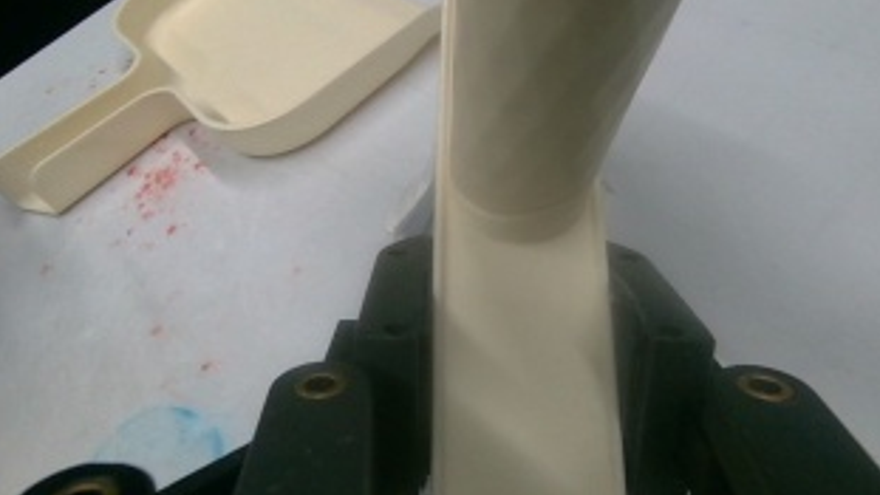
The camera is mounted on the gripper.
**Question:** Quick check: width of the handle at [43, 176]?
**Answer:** 3.0 cm

